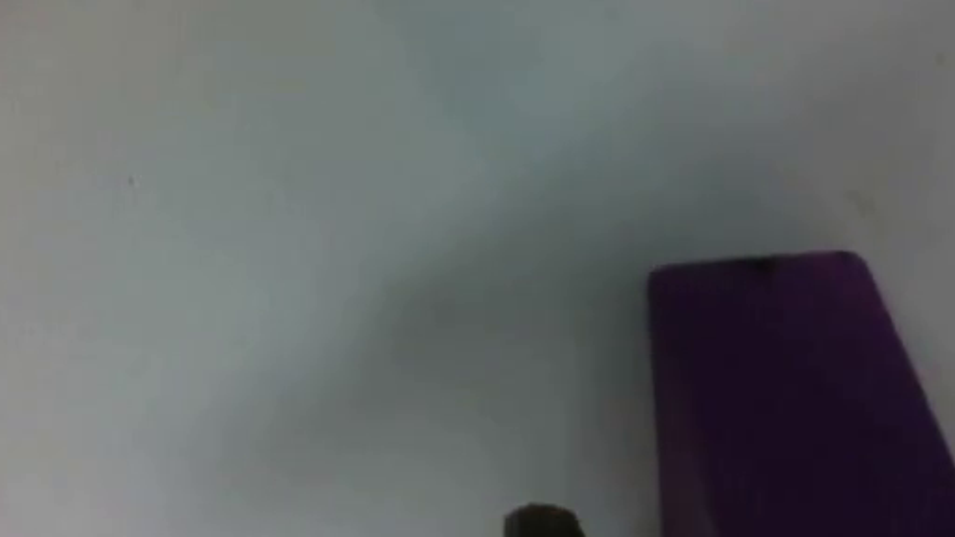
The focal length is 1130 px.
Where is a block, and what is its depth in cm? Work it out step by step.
Position in the image: (799, 474)
Endpoints: (659, 481), (953, 458)
Size in the image = √((953 − 659)² + (481 − 458)²) = 295 px
Physical size ≈ 3.4 cm
Distance from the camera = focal length × physical size ÷ size in the image = 1130 × 3.4 ÷ 295 = 13.0 cm
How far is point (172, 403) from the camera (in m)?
0.148
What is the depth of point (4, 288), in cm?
14.6
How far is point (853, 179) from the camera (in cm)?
15.3
